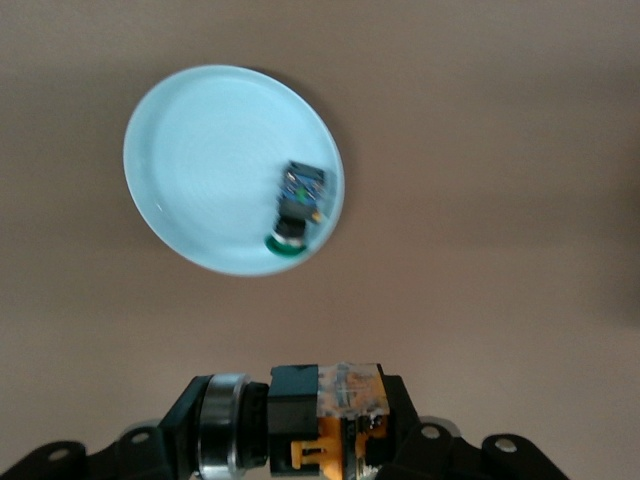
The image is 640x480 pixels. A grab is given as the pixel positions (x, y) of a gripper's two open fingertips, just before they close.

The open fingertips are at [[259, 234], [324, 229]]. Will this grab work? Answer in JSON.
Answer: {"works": false, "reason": "too_narrow"}

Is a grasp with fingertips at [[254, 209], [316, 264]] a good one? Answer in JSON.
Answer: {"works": true}

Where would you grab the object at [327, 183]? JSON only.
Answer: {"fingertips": [[271, 166], [350, 148]]}

